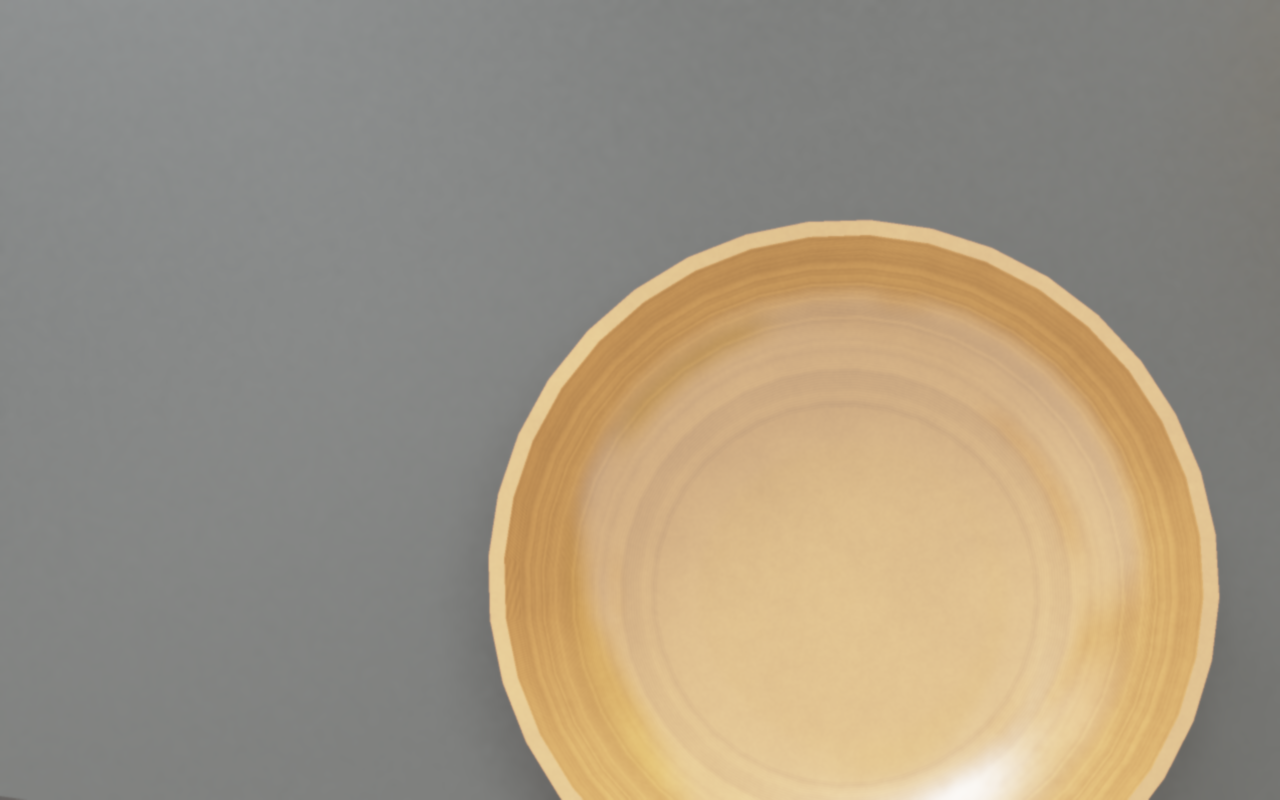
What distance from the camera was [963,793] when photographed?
69.1 cm

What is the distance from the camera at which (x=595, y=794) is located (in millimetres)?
673

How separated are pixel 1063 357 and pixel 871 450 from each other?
0.045 meters

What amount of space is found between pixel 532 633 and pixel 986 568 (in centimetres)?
9.6

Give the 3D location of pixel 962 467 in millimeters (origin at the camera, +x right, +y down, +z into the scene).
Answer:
(67, 14, 706)

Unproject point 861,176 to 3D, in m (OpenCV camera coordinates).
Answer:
(0.047, -0.047, 0.720)

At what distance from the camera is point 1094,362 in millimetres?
686

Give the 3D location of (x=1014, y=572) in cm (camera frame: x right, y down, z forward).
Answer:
(7.7, 3.5, 70.2)

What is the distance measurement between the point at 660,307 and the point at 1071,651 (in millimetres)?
109

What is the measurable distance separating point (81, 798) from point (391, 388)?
105 mm

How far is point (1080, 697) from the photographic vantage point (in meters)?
0.691

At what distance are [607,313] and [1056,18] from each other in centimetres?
11.4

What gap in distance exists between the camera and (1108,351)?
681mm

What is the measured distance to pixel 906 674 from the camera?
69.9 centimetres

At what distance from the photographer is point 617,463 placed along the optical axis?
698 millimetres

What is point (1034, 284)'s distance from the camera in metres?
0.683

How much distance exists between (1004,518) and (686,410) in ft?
0.227

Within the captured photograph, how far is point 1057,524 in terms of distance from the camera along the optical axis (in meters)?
0.701
